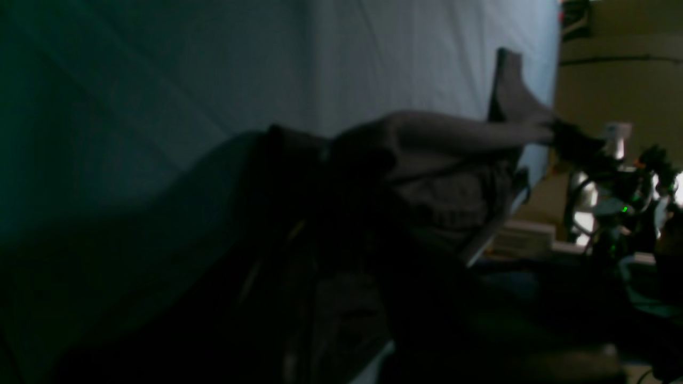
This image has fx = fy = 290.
[INFO] farther object (the surface at (89, 252) | the surface at (327, 100)): the surface at (327, 100)
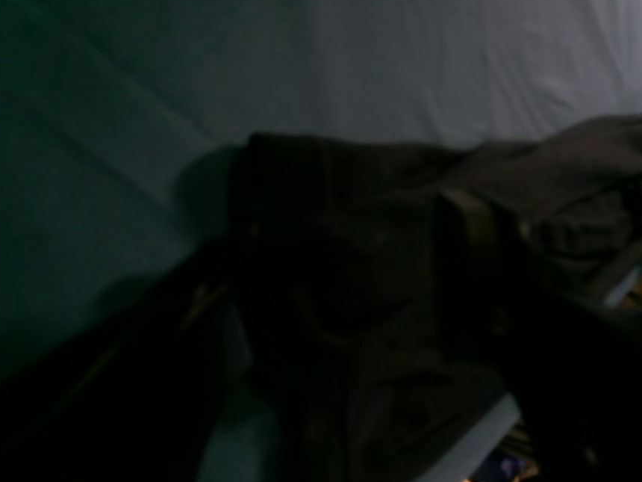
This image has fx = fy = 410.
[INFO] farther object (the surface at (617, 245) | the surface at (238, 41)): the surface at (617, 245)
